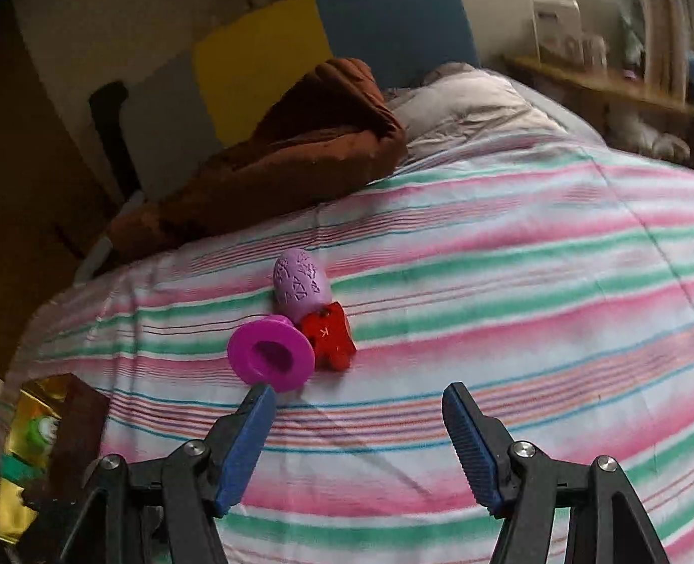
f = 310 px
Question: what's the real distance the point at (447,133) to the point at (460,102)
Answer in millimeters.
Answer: 74 mm

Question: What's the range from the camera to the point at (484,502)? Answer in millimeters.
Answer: Estimated at 60 mm.

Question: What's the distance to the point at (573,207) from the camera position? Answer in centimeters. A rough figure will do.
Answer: 23 cm.

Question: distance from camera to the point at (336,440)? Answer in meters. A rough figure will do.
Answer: 0.17 m or so.

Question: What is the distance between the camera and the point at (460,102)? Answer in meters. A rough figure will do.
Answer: It's about 0.41 m away.

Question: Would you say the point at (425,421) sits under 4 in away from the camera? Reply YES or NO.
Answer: NO

